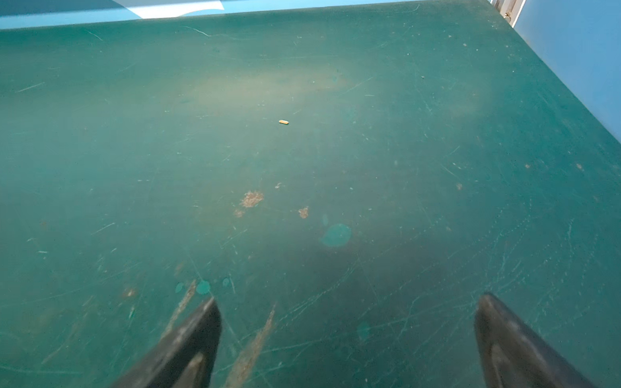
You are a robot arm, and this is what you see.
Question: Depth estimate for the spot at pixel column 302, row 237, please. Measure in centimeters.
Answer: It's 18.3 cm away.

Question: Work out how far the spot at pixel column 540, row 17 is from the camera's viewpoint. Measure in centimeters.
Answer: 28.0 cm, roughly.

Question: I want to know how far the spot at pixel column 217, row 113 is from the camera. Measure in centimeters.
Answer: I'd say 25.2 cm.

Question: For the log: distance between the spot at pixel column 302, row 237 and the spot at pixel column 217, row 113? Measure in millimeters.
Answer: About 143 mm, straight-line.

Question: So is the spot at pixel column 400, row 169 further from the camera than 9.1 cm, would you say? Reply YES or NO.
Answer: YES

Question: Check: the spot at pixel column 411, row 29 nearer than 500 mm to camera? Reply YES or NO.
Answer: YES

